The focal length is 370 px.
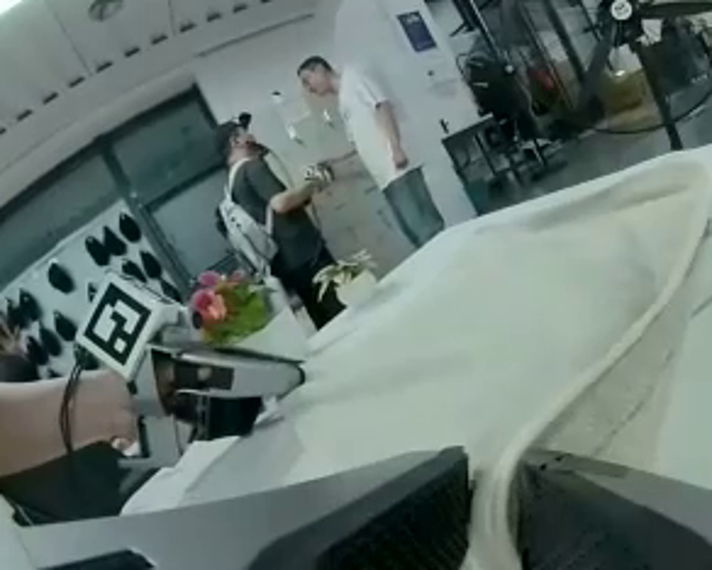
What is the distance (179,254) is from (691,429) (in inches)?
140.54

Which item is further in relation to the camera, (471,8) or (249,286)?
(471,8)

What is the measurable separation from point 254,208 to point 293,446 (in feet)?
5.87

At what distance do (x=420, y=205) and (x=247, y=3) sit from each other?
2.45 meters

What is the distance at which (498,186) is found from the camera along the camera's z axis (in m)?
3.54

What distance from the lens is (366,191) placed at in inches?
114.07

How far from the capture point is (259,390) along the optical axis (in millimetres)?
320

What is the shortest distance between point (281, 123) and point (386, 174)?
3.489 ft

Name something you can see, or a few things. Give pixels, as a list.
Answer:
- towel (520, 313)

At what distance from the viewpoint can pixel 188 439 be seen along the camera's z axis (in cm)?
33.3

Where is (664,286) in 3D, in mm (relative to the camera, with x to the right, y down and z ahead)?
(161, 2, 149)

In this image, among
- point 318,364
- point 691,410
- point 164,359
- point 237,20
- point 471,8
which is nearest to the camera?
point 691,410

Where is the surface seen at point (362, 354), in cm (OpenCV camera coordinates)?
(0.5, 6.9, 37.5)

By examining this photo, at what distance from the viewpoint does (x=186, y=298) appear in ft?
10.73

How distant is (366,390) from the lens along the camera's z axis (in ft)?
0.93

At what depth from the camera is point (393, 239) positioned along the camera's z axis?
296.9 cm

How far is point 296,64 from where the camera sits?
310.0 cm

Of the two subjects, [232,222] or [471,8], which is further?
[471,8]
